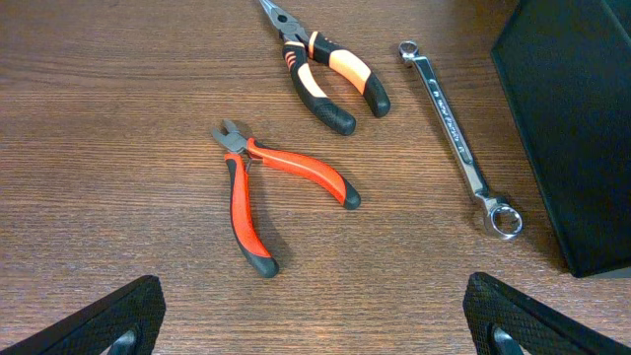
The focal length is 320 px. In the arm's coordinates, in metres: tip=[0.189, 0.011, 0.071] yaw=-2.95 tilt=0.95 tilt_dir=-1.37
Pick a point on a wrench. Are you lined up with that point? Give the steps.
Wrench: pixel (498, 210)
Going straight down, the gripper lands at: (316, 316)
Error right in the picture ≈ 0.107 m
Error up in the picture ≈ 0.058 m
Picture right, in the arm's axes = (cos(yaw), sin(yaw)) = (cos(-2.95), sin(-2.95)) = (-0.982, -0.190)
Picture up, in the arm's axes = (-sin(yaw), cos(yaw)) = (0.190, -0.982)
Move = error right × picture right + error up × picture up = 0.107 × (-0.982, -0.190) + 0.058 × (0.190, -0.982) = (-0.094, -0.077) m
Target = tip + move = (0.189, 0.011) + (-0.094, -0.077) = (0.095, -0.066) m
Length of the move = √((-0.094)² + (-0.077)²) = 0.122 m
Lined up (within 0.02 m)? 0.122 ≥ 0.02, so no
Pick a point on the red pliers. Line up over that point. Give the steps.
Red pliers: pixel (294, 163)
Going straight down, the gripper lands at: (316, 316)
Error right in the picture ≈ -0.014 m
Error up in the picture ≈ 0.088 m
Picture right, in the arm's axes = (cos(yaw), sin(yaw)) = (cos(-2.95), sin(-2.95)) = (-0.982, -0.190)
Picture up, in the arm's axes = (-sin(yaw), cos(yaw)) = (0.190, -0.982)
Move = error right × picture right + error up × picture up = -0.014 × (-0.982, -0.190) + 0.088 × (0.190, -0.982) = (0.030, -0.084) m
Target = tip + move = (0.189, 0.011) + (0.030, -0.084) = (0.219, -0.073) m
Length of the move = √(0.030² + (-0.084)²) = 0.089 m
Lined up to begin with (within 0.02 m)? 0.089 ≥ 0.02, so no
